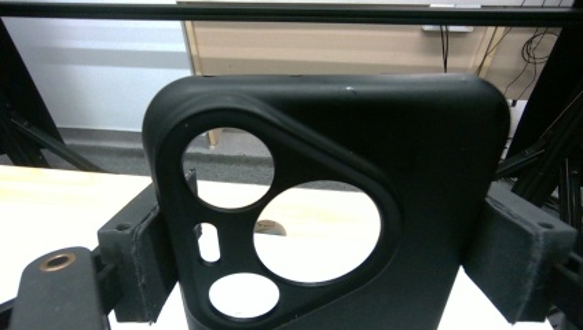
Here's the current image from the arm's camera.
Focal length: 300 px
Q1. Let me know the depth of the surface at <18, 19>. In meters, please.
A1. 1.260 meters

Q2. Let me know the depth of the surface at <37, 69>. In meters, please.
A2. 1.384 meters

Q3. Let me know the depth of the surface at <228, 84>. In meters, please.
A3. 0.061 meters

